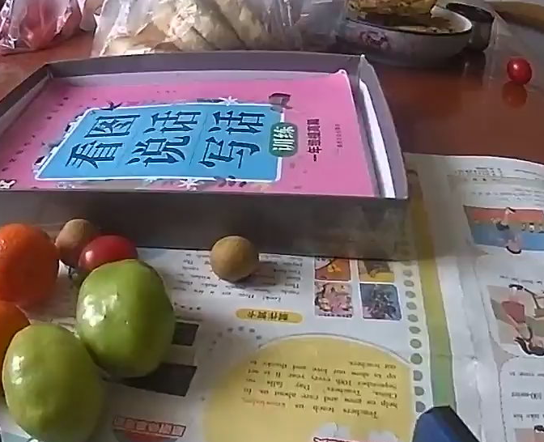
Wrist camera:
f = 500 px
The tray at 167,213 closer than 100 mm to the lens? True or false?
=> False.
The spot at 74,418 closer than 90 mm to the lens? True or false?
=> False.
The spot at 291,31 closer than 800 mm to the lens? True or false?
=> True.
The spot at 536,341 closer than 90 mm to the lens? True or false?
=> False.
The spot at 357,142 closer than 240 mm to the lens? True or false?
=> False.
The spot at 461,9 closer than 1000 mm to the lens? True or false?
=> True.
